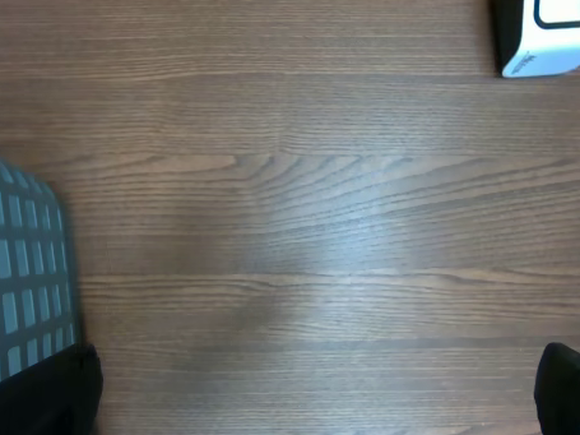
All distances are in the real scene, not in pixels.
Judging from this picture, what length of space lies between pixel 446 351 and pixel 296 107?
0.301m

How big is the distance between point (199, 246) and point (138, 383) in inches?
5.79

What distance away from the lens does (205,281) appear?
425mm

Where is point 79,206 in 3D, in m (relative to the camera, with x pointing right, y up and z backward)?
(-0.212, 0.012, -0.430)

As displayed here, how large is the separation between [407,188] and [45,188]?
13.55 inches

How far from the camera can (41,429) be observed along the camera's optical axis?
0.265ft

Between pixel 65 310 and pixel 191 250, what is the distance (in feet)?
0.399

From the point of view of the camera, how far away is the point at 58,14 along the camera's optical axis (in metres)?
0.445

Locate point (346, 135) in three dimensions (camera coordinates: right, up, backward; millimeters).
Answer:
(60, 87, -439)

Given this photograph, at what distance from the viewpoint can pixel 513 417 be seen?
1.373ft

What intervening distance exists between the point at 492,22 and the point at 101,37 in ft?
1.398

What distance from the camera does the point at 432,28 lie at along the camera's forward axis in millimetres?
449

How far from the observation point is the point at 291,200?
0.433 m

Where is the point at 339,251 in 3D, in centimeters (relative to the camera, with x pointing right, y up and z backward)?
(5.2, -3.6, -42.9)

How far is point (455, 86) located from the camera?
445 millimetres

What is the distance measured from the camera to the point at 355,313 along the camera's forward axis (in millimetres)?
425

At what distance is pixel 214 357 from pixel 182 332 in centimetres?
4.1

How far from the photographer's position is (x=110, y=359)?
1.372 feet
